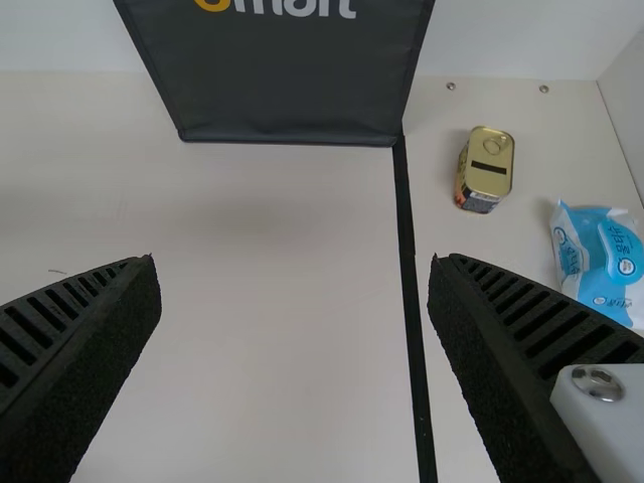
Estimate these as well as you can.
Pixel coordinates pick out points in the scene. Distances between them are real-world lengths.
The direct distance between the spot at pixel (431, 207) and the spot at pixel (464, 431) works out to 26 centimetres.
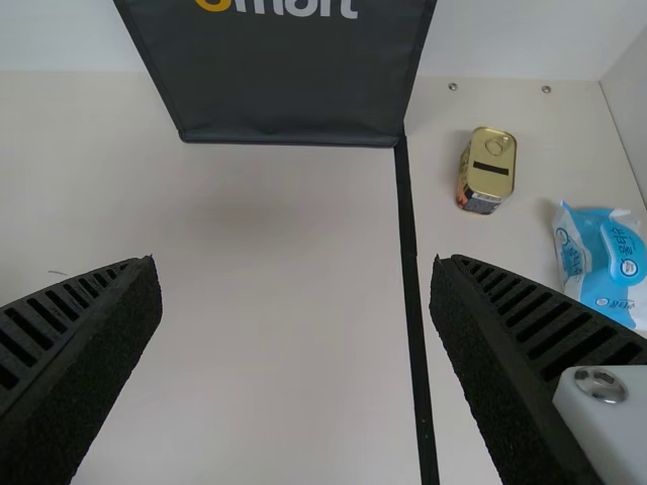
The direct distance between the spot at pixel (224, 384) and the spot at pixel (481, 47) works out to 55 centimetres.
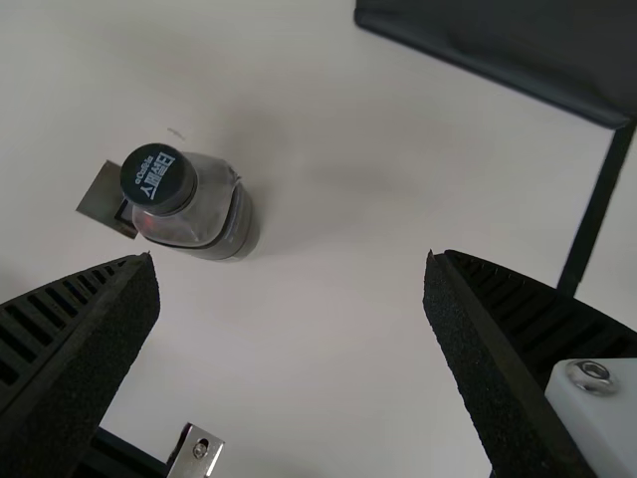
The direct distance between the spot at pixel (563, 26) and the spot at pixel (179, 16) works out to 38 centimetres.
